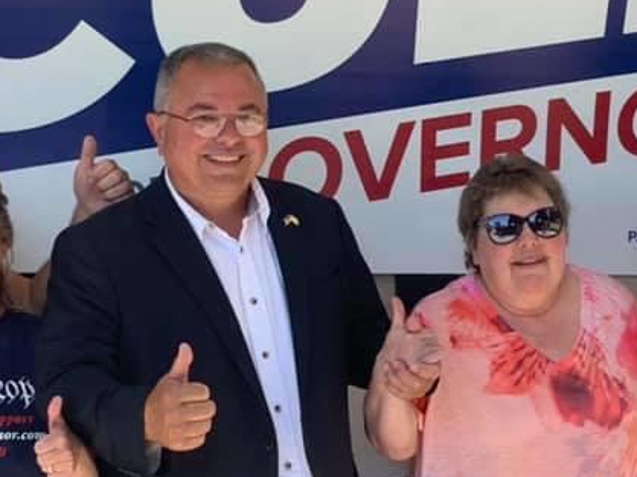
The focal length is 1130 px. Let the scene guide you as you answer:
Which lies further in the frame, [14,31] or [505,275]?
[14,31]

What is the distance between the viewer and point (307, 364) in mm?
2054

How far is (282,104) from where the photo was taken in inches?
99.9

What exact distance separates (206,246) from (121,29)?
671 millimetres

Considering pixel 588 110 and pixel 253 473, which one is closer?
pixel 253 473

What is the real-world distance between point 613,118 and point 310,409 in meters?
1.07

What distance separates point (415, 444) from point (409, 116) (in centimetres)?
83

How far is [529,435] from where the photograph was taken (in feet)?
6.65

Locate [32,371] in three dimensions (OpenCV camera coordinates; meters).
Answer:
(-0.54, 0.25, 2.14)

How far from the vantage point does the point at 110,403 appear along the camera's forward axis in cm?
185

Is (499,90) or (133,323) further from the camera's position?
(499,90)

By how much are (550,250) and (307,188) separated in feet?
2.15

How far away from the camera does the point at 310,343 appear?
81.2 inches

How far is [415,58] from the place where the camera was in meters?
2.55

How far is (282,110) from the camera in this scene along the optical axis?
2.54m

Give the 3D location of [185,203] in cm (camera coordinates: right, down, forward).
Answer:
(-25, -6, 209)

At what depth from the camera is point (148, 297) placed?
6.62 feet

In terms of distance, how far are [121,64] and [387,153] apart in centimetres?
63

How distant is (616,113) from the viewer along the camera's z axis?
260 centimetres

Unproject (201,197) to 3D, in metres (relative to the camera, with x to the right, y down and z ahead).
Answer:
(-0.21, -0.08, 2.09)

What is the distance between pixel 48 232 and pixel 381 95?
0.81m
